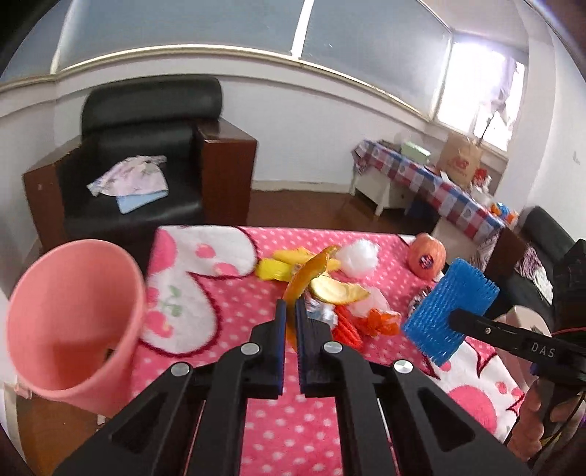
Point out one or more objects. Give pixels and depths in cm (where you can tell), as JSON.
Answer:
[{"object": "black armchair", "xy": [177, 149], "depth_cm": 94.8}, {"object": "white plastic wad", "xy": [357, 254], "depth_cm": 30.9}, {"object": "pink bin", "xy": [69, 322]}, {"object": "pink dotted table cover", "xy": [234, 304], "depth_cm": 25.4}, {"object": "checked side table", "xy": [432, 186], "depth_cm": 122.7}, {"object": "orange peel", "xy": [306, 275], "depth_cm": 12.8}]

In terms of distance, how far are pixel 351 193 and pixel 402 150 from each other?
2.101 ft

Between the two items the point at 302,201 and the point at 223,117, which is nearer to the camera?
the point at 223,117

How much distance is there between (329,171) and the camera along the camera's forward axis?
1.804 metres

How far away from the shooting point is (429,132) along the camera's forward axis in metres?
1.798

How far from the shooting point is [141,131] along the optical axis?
828 millimetres

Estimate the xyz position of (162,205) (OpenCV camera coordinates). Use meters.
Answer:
(-0.427, -0.142, 0.648)

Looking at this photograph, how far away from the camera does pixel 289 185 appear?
5.690 ft

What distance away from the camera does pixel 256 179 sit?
159.9 cm

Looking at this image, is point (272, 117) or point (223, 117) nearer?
point (223, 117)

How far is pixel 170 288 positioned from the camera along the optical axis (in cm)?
24.3

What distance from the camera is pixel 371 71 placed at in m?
1.268

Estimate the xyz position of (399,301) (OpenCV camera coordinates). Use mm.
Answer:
(167, 82, 314)

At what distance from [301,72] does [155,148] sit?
1.001 metres

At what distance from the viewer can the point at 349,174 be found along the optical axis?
1.901 m

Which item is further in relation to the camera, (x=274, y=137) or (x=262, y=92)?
(x=274, y=137)

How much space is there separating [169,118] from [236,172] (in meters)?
0.625

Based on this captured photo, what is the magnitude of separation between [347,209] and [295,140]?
67.2cm
